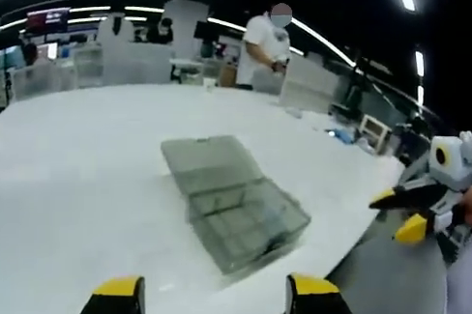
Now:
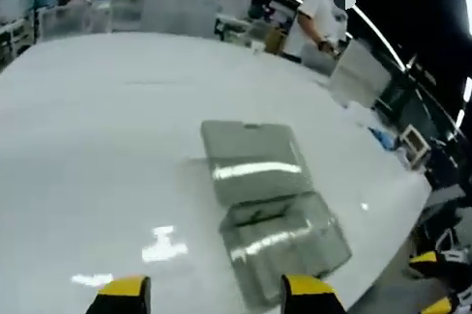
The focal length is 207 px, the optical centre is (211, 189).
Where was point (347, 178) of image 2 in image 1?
[305, 171]
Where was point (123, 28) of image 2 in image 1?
[88, 84]
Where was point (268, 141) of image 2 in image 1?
[218, 149]
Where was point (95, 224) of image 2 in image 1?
[86, 229]
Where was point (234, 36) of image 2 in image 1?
[190, 78]
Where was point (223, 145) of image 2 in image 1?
[181, 158]
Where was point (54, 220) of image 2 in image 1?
[52, 231]
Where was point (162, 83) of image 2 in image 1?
[128, 125]
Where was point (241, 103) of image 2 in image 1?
[197, 131]
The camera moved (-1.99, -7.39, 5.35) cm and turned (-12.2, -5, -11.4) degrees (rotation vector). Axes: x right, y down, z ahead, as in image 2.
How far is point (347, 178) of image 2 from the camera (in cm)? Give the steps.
In image 1: (305, 171)
Lens distortion: too large to triangulate
Depth by eye ≈ 43.1 cm
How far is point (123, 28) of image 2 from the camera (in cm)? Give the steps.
In image 1: (88, 84)
Lens distortion: too large to triangulate
Depth by eye ≈ 119.1 cm
